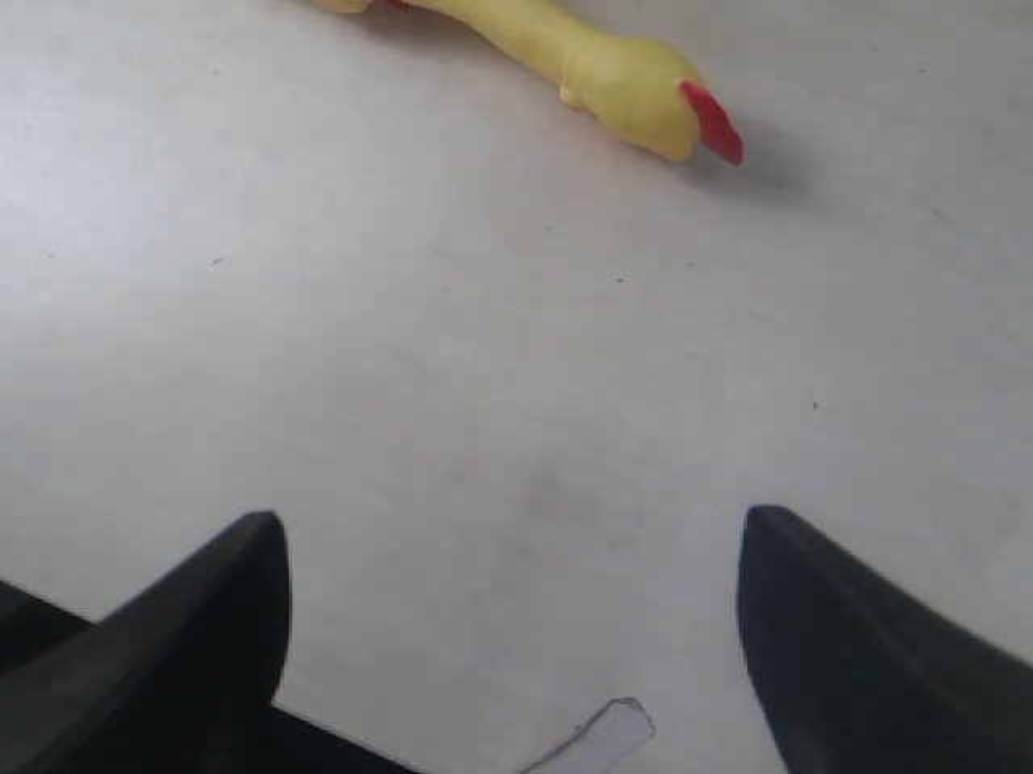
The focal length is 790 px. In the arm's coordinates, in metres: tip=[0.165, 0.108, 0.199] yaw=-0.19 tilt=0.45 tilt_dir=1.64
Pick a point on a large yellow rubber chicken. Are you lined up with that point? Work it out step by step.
Large yellow rubber chicken: pixel (636, 84)
Spot straight below the gripper: (564, 470)
Offset right in the image ≈ 0.025 m
Offset up in the image ≈ 0.143 m
Image right, in the arm's axes = (cos(yaw), sin(yaw)) = (cos(-0.19), sin(-0.19)) = (0.982, -0.189)
Image up, in the arm's axes = (-sin(yaw), cos(yaw)) = (0.189, 0.982)
Move = offset right · image right + offset up · image up = 0.025 · (0.982, -0.189) + 0.143 · (0.189, 0.982) = (0.052, 0.136) m
New position = tip + move = (0.165, 0.108) + (0.052, 0.136) = (0.217, 0.244) m
Length of the move = √(0.052² + 0.136²) = 0.146 m
Lined up (within 0.02 m)? 0.146 ≥ 0.02, so no
